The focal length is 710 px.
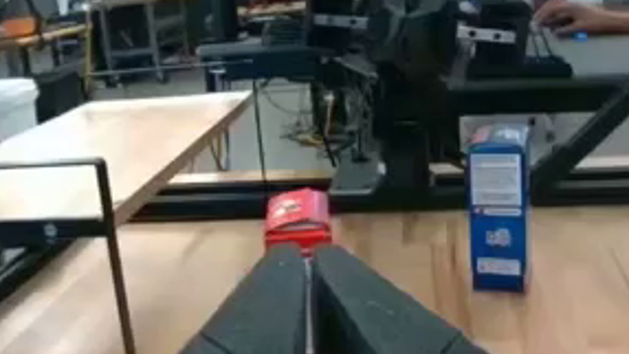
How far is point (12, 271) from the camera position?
66.6cm

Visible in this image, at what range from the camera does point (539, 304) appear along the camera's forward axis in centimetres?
57.3

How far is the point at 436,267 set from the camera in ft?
2.12

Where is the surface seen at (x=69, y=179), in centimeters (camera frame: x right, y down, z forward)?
(-16.9, 0.2, 47.6)

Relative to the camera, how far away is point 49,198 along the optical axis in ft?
1.41

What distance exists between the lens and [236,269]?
2.223 feet

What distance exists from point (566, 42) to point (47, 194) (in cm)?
119.5

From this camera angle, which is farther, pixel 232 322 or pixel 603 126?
pixel 603 126

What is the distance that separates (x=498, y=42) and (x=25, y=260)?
0.49 m

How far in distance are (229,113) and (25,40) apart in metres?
4.12

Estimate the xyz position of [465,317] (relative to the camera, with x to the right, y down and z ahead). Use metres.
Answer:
(0.112, 0.107, 0.561)

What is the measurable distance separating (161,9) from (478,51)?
15.433ft

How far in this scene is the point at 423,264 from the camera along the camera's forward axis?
2.147 feet

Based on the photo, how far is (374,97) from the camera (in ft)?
2.51

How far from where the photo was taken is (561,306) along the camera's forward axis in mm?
567

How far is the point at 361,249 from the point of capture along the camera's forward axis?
69.8 centimetres

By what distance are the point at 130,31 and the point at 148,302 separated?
4.67 metres

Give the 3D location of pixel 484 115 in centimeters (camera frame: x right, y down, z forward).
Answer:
(26.8, -10.0, 117.2)

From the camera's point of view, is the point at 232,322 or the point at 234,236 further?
the point at 234,236

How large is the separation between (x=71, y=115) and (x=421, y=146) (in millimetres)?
377
